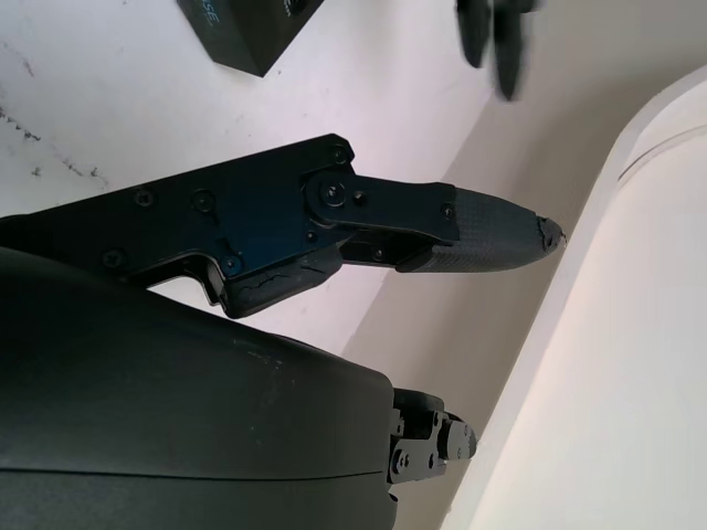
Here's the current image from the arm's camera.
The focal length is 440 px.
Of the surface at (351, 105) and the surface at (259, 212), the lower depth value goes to the surface at (259, 212).
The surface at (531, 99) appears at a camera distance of 1156 millimetres.
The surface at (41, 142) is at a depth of 209 millimetres.
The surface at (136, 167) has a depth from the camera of 260 millimetres.
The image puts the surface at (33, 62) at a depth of 193 millimetres.
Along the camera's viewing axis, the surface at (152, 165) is 270 millimetres out.
